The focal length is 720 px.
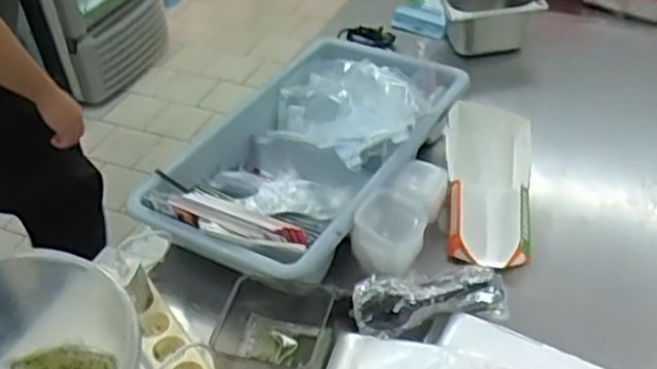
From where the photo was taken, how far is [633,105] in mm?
1346

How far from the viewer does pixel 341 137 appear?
1.044m

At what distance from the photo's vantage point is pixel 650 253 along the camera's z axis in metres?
0.976

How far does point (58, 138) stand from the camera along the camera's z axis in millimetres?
1435

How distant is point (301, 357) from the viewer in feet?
2.735

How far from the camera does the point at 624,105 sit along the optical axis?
4.422 ft

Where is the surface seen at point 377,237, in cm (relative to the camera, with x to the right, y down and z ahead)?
(6.0, 6.5, 88.8)

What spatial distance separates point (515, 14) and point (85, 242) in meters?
1.130

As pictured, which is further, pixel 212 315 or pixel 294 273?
pixel 212 315

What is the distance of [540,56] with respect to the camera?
55.30 inches

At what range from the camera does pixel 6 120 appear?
5.158 ft

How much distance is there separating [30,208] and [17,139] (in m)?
0.183

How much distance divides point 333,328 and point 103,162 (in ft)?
6.922

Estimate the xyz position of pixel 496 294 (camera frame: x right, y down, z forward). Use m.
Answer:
(0.200, 0.130, 0.859)

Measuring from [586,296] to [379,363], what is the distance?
306mm

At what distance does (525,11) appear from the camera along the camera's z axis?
4.401 feet

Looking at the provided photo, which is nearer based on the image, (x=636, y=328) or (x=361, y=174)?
(x=636, y=328)

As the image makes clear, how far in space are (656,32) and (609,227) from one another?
24.76 inches

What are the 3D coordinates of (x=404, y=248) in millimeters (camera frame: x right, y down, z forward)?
(95, 80, 901)

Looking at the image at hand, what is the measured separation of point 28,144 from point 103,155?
122.6 centimetres

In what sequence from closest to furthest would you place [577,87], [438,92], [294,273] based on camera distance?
[294,273] → [438,92] → [577,87]

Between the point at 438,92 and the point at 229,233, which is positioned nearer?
the point at 229,233

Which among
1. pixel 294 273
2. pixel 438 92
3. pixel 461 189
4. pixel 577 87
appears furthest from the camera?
pixel 577 87
